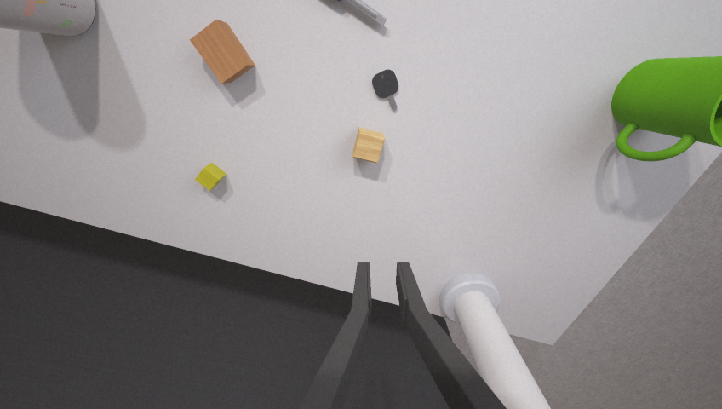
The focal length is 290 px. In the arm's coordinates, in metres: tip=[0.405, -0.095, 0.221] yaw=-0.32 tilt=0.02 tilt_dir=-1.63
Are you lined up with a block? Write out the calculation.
Block: at (368, 145)
Spot straight below the gripper: (367, 146)
Error right in the picture ~ 0.001 m
Error up in the picture ~ 0.001 m
Picture right, in the arm's axes = (cos(yaw), sin(yaw)) = (cos(-0.32), sin(-0.32)) = (0.949, -0.315)
Picture up, in the arm's axes = (-sin(yaw), cos(yaw)) = (0.315, 0.949)
Move = error right * picture right + error up * picture up = 0.001 * (0.949, -0.315) + 0.001 * (0.315, 0.949) = (0.001, 0.001) m
Goal = tip + move = (0.405, -0.095) + (0.001, 0.001) = (0.406, -0.094) m
Distance to move = sqrt(0.001**2 + 0.001**2) = 0.001 m
Lined up (within 0.02 m)? 0.001 < 0.02, so yes
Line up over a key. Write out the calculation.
Key: at (386, 86)
Spot straight below the gripper: (367, 146)
Error right in the picture ~ 0.022 m
Error up in the picture ~ 0.063 m
Picture right, in the arm's axes = (cos(yaw), sin(yaw)) = (cos(-0.32), sin(-0.32)) = (0.949, -0.315)
Picture up, in the arm's axes = (-sin(yaw), cos(yaw)) = (0.315, 0.949)
Move = error right * picture right + error up * picture up = 0.022 * (0.949, -0.315) + 0.063 * (0.315, 0.949) = (0.041, 0.053) m
Goal = tip + move = (0.405, -0.095) + (0.041, 0.053) = (0.446, -0.042) m
Distance to move = sqrt(0.041**2 + 0.053**2) = 0.067 m
Lined up to begin with (within 0.02 m)? 0.067 >= 0.02, so no
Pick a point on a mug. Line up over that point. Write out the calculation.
Mug: at (670, 104)
Spot straight below the gripper: (367, 146)
Error right in the picture ~ 0.291 m
Error up in the picture ~ 0.049 m
Picture right, in the arm's axes = (cos(yaw), sin(yaw)) = (cos(-0.32), sin(-0.32)) = (0.949, -0.315)
Picture up, in the arm's axes = (-sin(yaw), cos(yaw)) = (0.315, 0.949)
Move = error right * picture right + error up * picture up = 0.291 * (0.949, -0.315) + 0.049 * (0.315, 0.949) = (0.292, -0.045) m
Goal = tip + move = (0.405, -0.095) + (0.292, -0.045) = (0.697, -0.140) m
Distance to move = sqrt(0.292**2 + (-0.045)**2) = 0.295 m
Lined up to begin with (within 0.02 m)? 0.295 >= 0.02, so no
